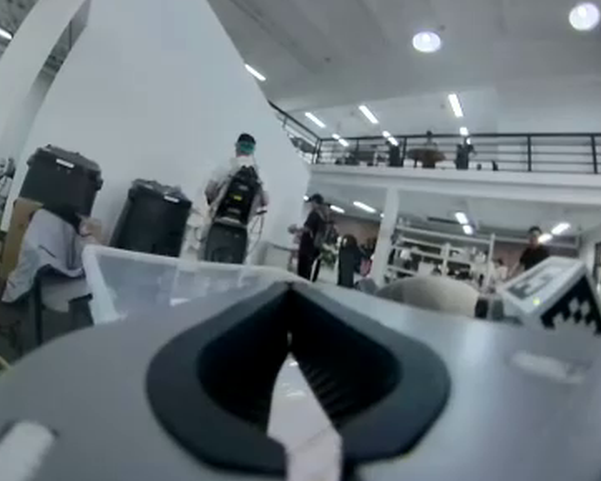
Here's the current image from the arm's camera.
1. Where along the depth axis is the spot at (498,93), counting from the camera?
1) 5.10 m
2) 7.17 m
1
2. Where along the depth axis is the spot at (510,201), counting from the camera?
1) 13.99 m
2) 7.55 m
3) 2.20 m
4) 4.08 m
4
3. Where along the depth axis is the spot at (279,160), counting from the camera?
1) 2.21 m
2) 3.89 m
2
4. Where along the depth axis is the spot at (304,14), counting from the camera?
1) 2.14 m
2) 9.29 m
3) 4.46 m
3
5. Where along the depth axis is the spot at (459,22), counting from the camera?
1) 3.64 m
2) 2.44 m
1
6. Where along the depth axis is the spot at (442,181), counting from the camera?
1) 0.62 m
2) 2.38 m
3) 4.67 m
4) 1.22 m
3
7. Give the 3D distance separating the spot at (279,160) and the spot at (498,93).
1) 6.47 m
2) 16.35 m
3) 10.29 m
1
